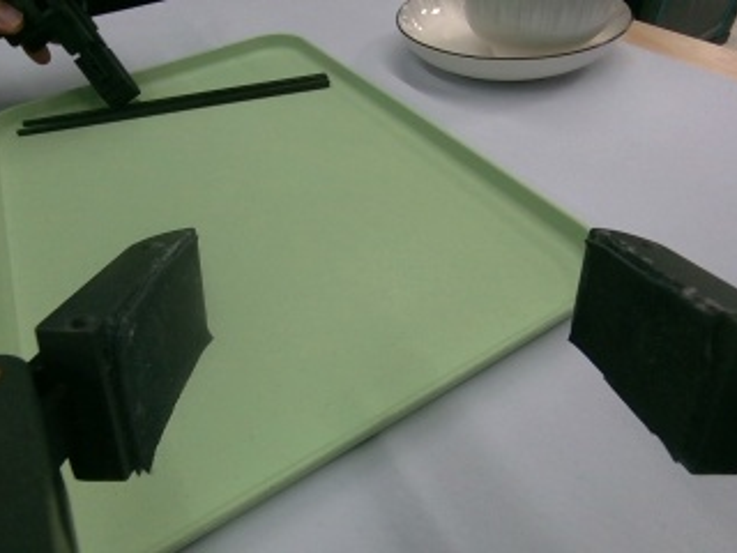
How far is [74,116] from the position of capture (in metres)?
0.375

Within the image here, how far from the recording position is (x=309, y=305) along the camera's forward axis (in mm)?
236

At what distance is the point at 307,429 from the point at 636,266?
0.459ft

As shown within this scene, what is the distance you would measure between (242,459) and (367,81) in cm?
28.5

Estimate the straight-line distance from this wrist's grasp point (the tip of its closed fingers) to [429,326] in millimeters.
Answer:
113

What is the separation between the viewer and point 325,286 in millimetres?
243

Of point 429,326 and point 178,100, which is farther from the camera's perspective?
point 178,100

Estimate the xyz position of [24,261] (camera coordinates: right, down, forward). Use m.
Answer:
(-0.191, -0.008, 0.274)

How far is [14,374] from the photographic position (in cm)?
6.6

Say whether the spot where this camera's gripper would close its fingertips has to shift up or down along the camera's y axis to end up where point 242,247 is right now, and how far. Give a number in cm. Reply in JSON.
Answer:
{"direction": "up", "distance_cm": 2.2}

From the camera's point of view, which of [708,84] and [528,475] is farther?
[708,84]

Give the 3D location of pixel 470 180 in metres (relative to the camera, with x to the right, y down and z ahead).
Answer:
(0.060, -0.056, 0.293)

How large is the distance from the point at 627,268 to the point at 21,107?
1.460 ft

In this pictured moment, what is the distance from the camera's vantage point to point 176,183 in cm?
31.4

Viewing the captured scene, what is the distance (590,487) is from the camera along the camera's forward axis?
0.562 ft

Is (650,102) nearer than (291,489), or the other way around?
(291,489)

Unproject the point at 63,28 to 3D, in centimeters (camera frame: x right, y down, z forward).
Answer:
(-21.0, -17.0, 33.9)

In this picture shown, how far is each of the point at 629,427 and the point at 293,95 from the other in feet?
1.042

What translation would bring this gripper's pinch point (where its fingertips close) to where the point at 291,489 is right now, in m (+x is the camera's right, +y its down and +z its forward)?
(-0.035, 0.070, 0.067)

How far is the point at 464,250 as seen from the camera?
254 mm

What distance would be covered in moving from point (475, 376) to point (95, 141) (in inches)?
12.43

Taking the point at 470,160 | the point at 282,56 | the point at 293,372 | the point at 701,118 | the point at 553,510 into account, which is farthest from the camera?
the point at 282,56

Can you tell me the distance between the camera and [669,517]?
163mm

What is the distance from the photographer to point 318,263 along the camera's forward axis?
254 mm

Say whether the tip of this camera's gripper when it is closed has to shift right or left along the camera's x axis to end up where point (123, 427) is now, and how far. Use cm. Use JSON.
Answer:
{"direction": "left", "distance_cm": 4.3}

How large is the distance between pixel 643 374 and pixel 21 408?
94mm

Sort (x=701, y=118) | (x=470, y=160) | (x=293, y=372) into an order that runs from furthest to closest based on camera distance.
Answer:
(x=701, y=118) → (x=470, y=160) → (x=293, y=372)
